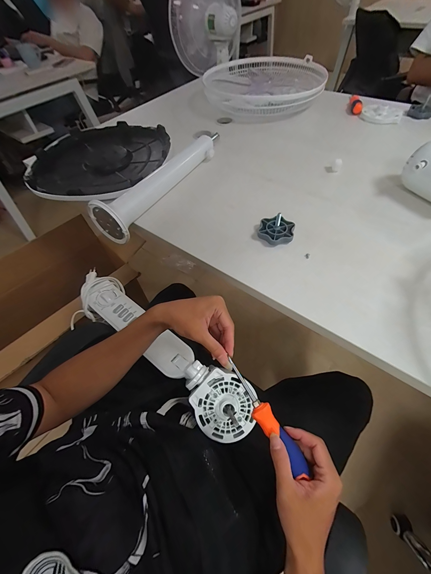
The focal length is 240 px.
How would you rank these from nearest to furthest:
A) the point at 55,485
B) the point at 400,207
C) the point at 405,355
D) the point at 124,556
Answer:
1. the point at 124,556
2. the point at 55,485
3. the point at 405,355
4. the point at 400,207

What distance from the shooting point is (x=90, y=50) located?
5.730 feet

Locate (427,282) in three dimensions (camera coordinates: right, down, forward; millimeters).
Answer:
(382, -8, 437)

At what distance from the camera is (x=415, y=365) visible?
372 millimetres

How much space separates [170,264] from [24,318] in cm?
83.2

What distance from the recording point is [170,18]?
1217 mm

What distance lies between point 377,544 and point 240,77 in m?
1.815

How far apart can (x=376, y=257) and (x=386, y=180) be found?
0.958 feet

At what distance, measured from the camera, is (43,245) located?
2.696ft

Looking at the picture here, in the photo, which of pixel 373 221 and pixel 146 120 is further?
pixel 146 120

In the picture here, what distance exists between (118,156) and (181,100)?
1.804 ft

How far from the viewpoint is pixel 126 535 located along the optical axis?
0.896ft

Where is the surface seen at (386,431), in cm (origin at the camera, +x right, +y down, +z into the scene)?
(62.9, 53.2, 89.4)

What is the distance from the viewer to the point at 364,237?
0.493 meters

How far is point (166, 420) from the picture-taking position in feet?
1.488

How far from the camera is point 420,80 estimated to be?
3.722 ft

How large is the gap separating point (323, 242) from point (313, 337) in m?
0.712

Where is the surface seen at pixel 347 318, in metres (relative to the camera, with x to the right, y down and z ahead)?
(0.246, 0.059, 0.452)

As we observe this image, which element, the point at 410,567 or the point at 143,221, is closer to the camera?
the point at 143,221

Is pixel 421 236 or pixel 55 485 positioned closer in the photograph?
pixel 55 485

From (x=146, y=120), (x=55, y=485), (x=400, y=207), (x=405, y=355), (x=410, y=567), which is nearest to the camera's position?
(x=55, y=485)

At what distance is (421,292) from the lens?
425 mm

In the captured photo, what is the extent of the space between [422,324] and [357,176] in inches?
16.98
